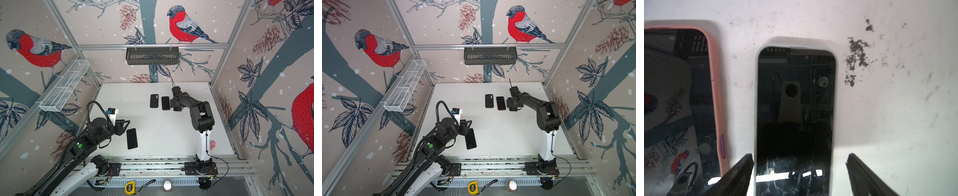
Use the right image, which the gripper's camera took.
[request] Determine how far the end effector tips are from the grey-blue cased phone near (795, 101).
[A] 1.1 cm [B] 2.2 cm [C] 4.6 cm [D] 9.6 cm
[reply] C
